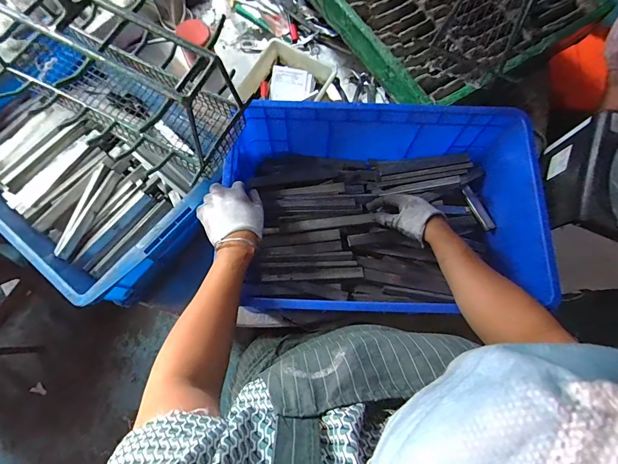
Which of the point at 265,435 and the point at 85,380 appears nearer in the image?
the point at 265,435

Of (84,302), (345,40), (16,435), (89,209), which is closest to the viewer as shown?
(84,302)

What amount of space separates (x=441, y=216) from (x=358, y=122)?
9.31 inches

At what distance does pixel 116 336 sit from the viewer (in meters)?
1.27

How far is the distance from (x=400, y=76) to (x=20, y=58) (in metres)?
0.65

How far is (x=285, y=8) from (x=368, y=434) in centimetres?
92.5

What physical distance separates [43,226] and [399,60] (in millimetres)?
772

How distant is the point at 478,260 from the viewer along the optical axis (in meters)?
0.50

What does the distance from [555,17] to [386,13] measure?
1.272 feet

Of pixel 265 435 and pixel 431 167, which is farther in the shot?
pixel 431 167

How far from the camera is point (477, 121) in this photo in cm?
62.1

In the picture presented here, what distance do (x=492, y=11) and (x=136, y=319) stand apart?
56.87 inches

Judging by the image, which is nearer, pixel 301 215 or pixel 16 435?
pixel 301 215

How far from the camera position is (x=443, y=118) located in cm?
61.0

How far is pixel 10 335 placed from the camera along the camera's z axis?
1272mm

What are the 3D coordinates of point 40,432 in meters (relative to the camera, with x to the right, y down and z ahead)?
(-0.930, 0.694, 1.213)

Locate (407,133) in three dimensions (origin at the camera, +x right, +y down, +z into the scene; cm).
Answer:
(18.7, -18.6, 66.3)

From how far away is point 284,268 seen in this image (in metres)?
0.60

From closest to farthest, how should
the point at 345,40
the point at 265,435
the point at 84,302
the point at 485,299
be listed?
the point at 265,435, the point at 485,299, the point at 84,302, the point at 345,40

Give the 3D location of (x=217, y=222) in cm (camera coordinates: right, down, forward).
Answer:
(-13.5, -1.4, 51.3)

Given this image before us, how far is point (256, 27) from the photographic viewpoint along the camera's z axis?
0.87 metres

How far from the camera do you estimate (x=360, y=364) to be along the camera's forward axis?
0.29 metres

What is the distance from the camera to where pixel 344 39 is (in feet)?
2.74
